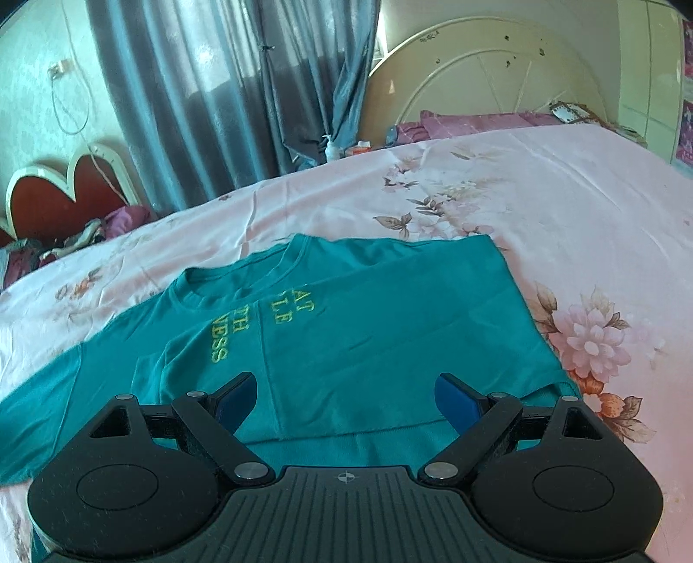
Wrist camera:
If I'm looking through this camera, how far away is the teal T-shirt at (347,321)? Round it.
28 centimeters
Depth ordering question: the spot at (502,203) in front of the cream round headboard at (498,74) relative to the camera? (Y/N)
Y
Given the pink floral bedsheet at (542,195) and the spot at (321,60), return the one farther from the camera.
the spot at (321,60)
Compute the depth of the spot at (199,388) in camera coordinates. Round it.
25 centimeters
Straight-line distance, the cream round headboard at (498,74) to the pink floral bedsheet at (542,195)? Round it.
149 centimeters
